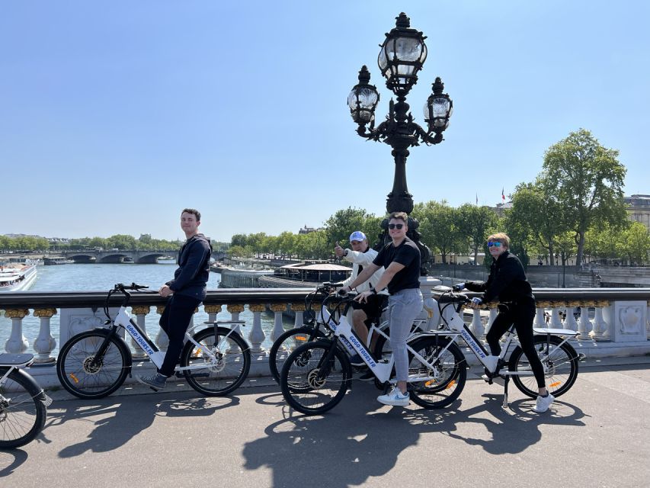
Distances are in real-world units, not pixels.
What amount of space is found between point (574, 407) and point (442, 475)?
225 centimetres

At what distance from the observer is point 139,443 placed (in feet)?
12.6

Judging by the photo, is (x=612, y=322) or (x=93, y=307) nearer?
(x=93, y=307)

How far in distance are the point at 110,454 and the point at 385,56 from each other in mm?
6273

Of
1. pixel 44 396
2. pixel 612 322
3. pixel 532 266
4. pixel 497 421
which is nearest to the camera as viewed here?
pixel 44 396

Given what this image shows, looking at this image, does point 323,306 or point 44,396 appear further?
point 323,306

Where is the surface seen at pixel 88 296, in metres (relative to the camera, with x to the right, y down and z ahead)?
(-2.61, 0.58, 5.45)

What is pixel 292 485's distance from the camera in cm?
318

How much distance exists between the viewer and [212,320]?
5910 mm

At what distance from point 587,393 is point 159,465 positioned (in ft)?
14.5

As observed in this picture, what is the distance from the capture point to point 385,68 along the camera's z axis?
746 cm

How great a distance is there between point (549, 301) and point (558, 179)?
178 ft

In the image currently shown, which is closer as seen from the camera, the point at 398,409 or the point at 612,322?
the point at 398,409

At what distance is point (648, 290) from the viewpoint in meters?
7.49

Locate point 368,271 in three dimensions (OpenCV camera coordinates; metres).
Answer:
(0.42, 0.26, 4.71)

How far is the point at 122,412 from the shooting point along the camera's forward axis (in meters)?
4.55

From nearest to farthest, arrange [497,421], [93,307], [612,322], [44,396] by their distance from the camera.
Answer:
[44,396]
[497,421]
[93,307]
[612,322]

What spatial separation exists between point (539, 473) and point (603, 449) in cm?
81

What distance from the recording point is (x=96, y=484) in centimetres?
317

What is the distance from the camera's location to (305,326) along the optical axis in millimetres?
5156

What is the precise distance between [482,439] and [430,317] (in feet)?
7.78

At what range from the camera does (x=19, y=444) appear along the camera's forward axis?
3.69 m

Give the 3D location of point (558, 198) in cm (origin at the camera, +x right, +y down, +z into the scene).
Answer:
(2612, -508, 5528)
